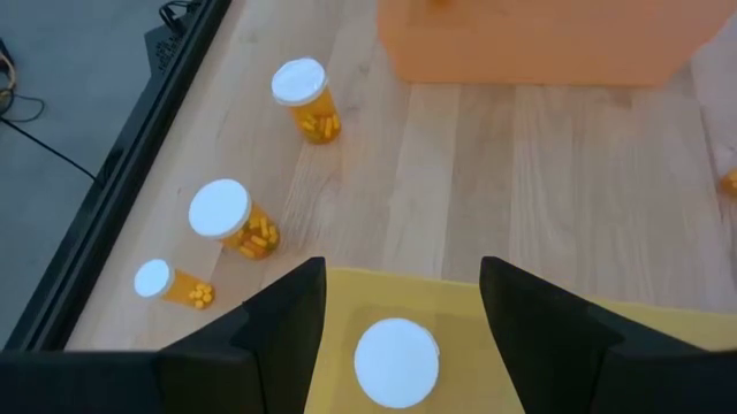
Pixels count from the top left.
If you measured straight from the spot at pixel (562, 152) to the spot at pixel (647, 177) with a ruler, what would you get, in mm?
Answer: 62
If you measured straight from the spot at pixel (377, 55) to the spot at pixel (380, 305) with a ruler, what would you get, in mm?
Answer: 253
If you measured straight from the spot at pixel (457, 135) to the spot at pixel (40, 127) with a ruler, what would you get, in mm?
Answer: 2251
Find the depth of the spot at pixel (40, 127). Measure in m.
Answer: 1.787
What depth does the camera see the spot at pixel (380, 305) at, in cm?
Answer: 27.5
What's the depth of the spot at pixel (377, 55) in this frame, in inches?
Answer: 15.0
